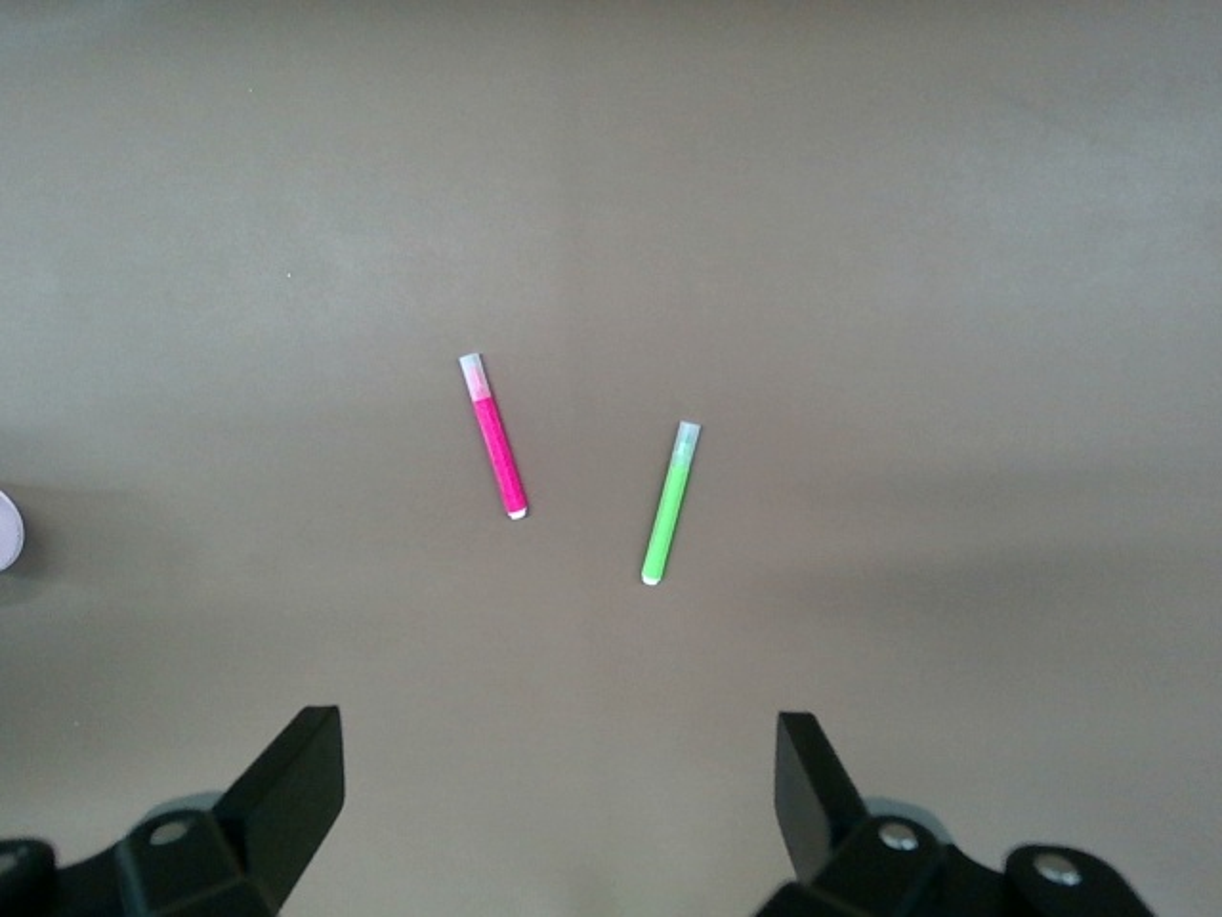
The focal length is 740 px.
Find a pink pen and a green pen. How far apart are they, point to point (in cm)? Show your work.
Pink pen: at (472, 367), depth: about 56.6 cm
Green pen: at (690, 430), depth: about 56.6 cm
Difference across the image: about 17.3 cm
Depth difference = 56.6 - 56.6 = 0.0 cm
Total distance = sqrt(difference across the image^2 + depth difference^2) = sqrt(17.3^2 + 0.0^2) = 17.3 cm
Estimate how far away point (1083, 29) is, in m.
0.510
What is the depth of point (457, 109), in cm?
54.0
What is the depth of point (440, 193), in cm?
55.1
